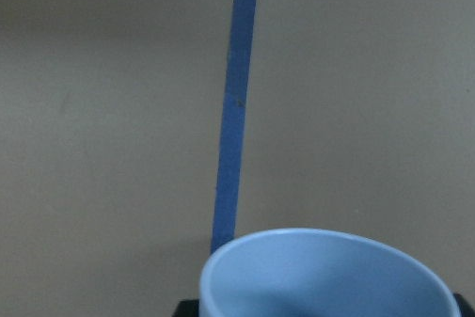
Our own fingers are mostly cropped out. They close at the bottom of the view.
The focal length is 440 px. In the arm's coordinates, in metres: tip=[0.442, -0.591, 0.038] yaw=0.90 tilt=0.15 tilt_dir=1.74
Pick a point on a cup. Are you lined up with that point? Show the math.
Cup: at (300, 303)
Going straight down, the gripper lands at: (317, 311)
Gap right in the picture ≈ -0.006 m
Gap up in the picture ≈ 0.003 m
Picture right, in the arm's axes = (cos(yaw), sin(yaw)) = (cos(0.90), sin(0.90)) = (0.622, 0.783)
Picture up, in the arm's axes = (-sin(yaw), cos(yaw)) = (-0.783, 0.622)
Move = gap right × picture right + gap up × picture up = -0.006 × (0.622, 0.783) + 0.003 × (-0.783, 0.622) = (-0.006, -0.003) m
New position = tip + move = (0.442, -0.591) + (-0.006, -0.003) = (0.436, -0.594) m
Length of the move = √((-0.006)² + (-0.003)²) = 0.007 m
Lined up (within 0.02 m)? 0.007 < 0.02, so yes
